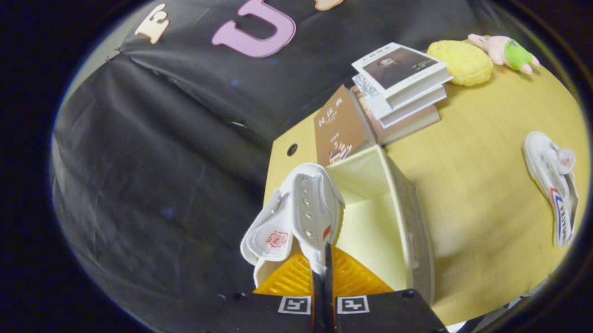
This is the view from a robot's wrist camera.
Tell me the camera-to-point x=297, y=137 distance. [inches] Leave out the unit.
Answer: 29.8
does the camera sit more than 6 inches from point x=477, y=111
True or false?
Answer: true
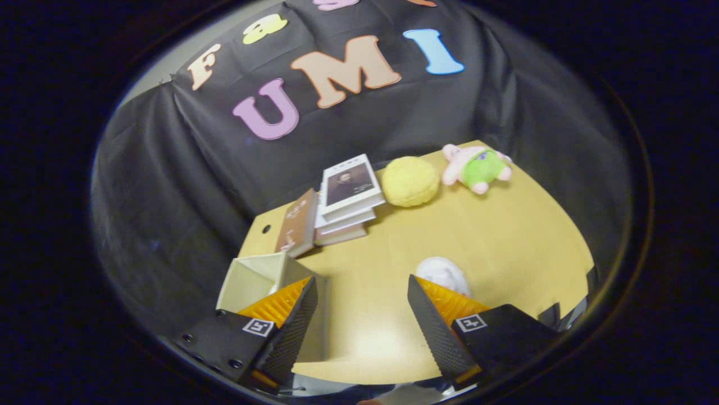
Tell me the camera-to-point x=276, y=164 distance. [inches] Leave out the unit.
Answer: 33.4
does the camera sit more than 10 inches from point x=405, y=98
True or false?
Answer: true
